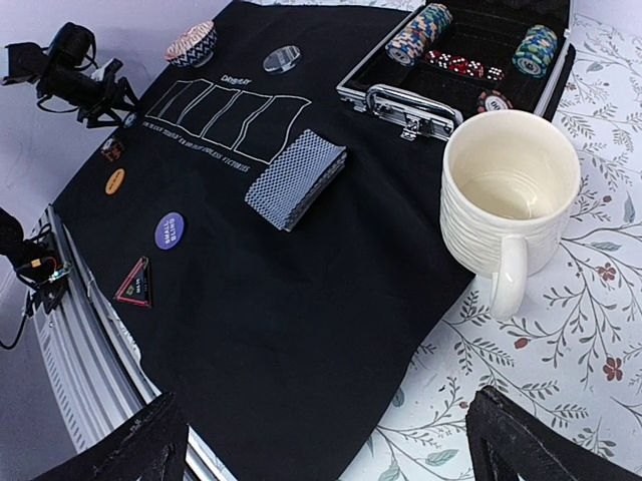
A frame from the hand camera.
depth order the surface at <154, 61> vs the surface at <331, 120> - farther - The surface at <154, 61>
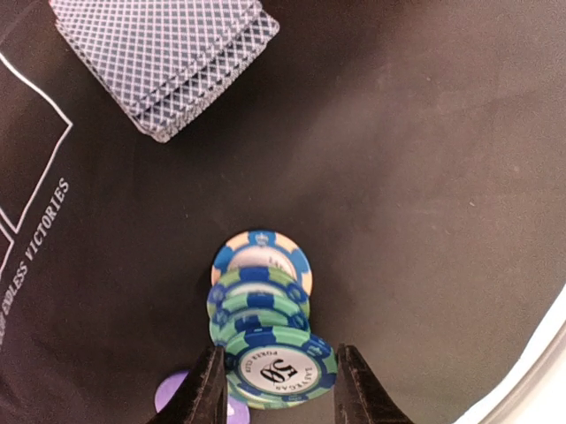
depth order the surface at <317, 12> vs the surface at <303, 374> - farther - The surface at <317, 12>
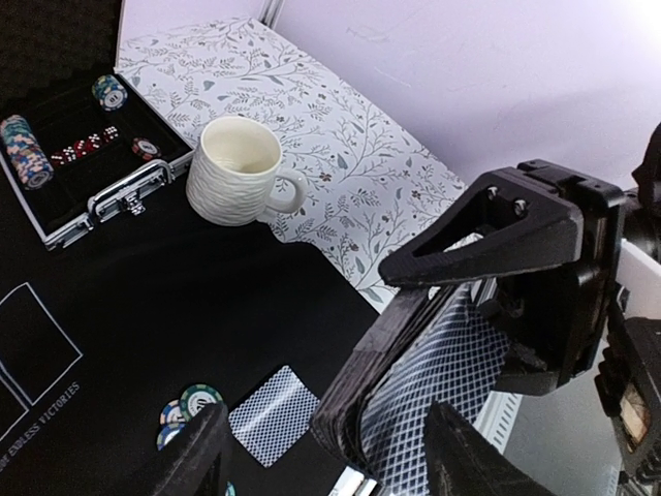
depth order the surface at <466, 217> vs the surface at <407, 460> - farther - The surface at <466, 217>
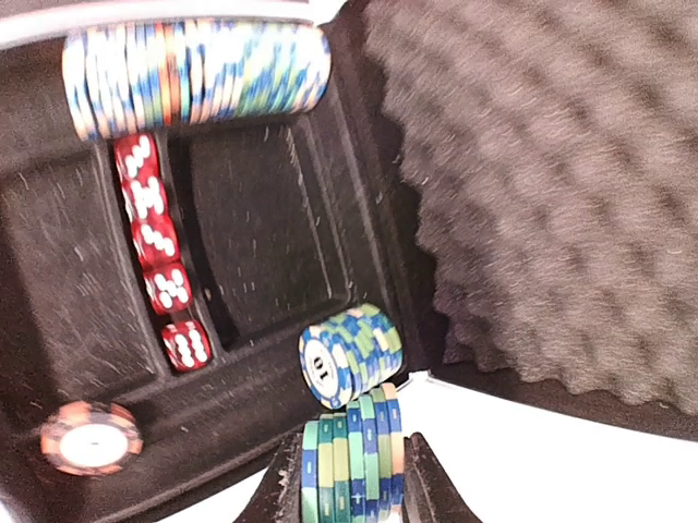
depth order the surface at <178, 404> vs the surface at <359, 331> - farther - The surface at <359, 331>
